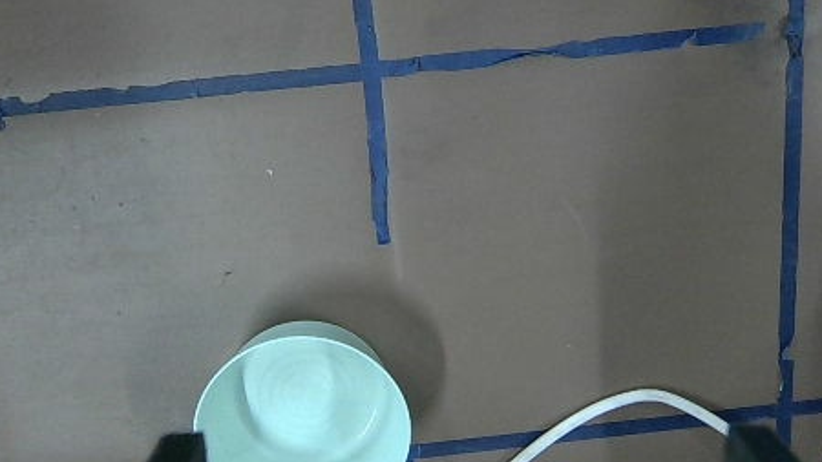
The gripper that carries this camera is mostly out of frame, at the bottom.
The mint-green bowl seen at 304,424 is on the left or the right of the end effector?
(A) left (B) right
(A)
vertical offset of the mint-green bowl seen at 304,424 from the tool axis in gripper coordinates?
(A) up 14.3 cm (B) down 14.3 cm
(B)
